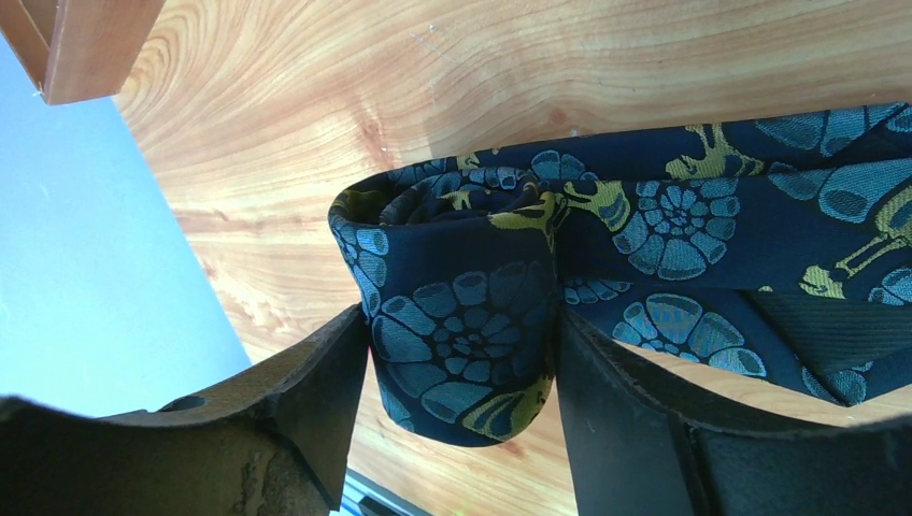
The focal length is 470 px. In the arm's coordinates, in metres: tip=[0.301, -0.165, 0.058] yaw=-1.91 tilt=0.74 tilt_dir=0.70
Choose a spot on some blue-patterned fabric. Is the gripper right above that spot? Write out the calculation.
Blue-patterned fabric: at (635, 228)
Where the gripper would land: (460, 316)
Gap right in the picture ~ 0.040 m
Gap up in the picture ~ 0.032 m
Picture right, in the arm's axes = (cos(yaw), sin(yaw)) = (cos(-1.91), sin(-1.91)) = (-0.333, -0.943)
Picture up, in the arm's axes = (-sin(yaw), cos(yaw)) = (0.943, -0.333)
Move = gap right * picture right + gap up * picture up = 0.040 * (-0.333, -0.943) + 0.032 * (0.943, -0.333) = (0.017, -0.048) m
Goal = tip + move = (0.301, -0.165) + (0.017, -0.048) = (0.318, -0.213) m
Length of the move = sqrt(0.017**2 + (-0.048)**2) = 0.051 m
Lined up (within 0.02 m)? 0.051 >= 0.02, so no
